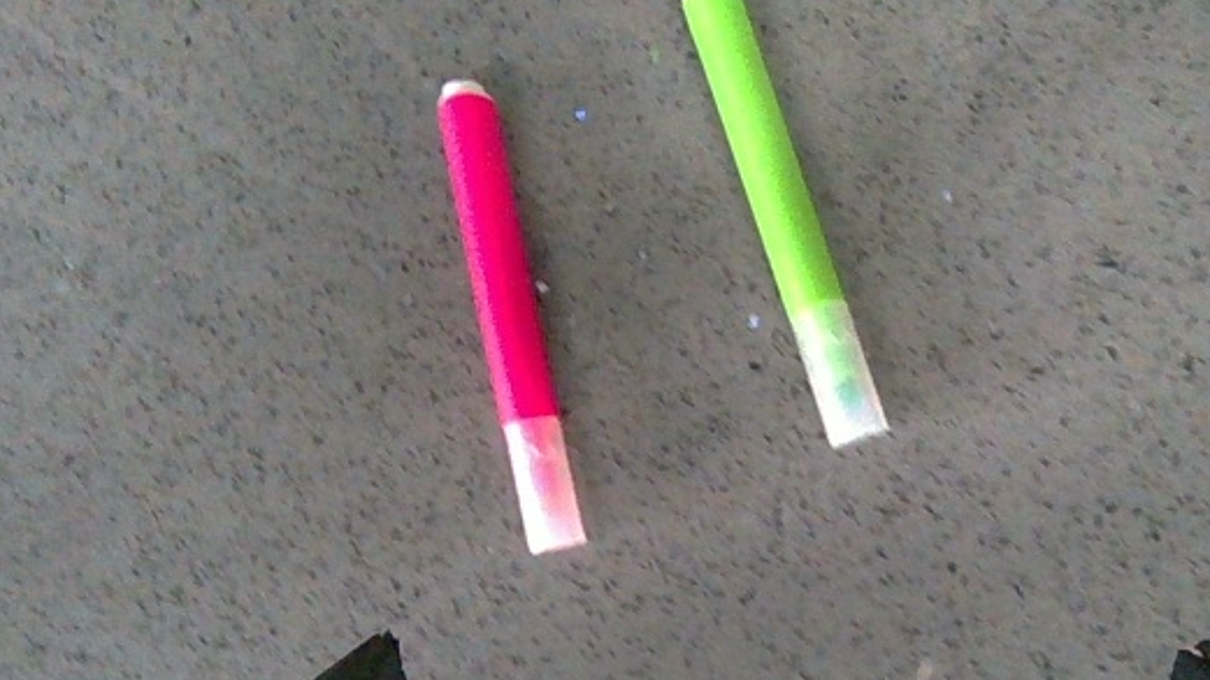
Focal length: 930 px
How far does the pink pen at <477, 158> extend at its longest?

12.9 cm

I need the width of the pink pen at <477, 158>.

1.5 cm

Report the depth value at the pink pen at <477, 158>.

24.9 cm

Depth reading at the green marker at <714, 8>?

23.8 cm

